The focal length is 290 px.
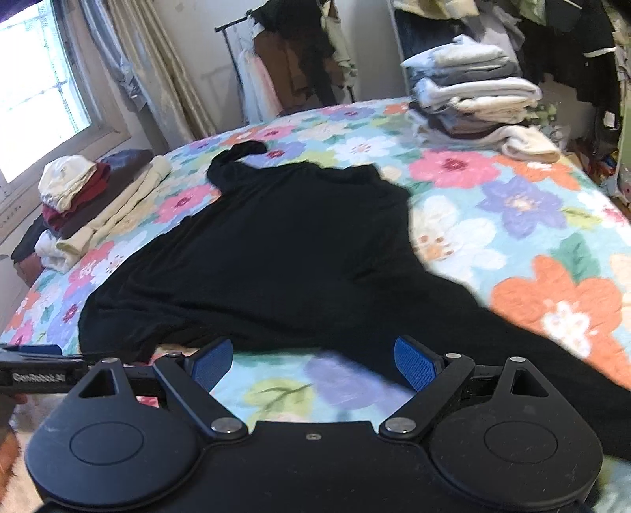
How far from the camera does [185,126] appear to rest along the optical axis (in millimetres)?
1385

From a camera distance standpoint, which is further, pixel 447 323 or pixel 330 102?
pixel 330 102

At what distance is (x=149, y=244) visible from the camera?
0.459 m

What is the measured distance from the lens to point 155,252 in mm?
453

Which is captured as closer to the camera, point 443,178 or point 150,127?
point 443,178

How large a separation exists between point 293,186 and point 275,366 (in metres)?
0.346

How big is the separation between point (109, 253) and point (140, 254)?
17.7 centimetres

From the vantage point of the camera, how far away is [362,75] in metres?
1.230

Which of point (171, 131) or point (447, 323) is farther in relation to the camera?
point (171, 131)

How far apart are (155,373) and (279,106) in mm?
1418

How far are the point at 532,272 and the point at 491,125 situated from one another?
1.122 feet

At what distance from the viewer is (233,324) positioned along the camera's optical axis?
0.994 feet

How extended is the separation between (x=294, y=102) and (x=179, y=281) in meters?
1.178

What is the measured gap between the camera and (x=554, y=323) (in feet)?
0.671

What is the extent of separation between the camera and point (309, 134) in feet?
2.418

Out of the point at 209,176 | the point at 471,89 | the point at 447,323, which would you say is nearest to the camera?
the point at 447,323

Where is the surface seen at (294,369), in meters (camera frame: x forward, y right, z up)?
(0.253, -0.017, -0.084)

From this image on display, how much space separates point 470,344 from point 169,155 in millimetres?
1302

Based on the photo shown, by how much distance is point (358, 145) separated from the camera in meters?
0.601

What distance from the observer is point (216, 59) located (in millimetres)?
1324

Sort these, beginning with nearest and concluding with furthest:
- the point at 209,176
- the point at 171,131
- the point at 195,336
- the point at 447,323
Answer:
the point at 447,323
the point at 195,336
the point at 209,176
the point at 171,131

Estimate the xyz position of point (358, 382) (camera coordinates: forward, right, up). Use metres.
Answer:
(0.229, 0.037, -0.088)

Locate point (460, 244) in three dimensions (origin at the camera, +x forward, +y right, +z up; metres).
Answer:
(0.318, 0.175, 0.037)
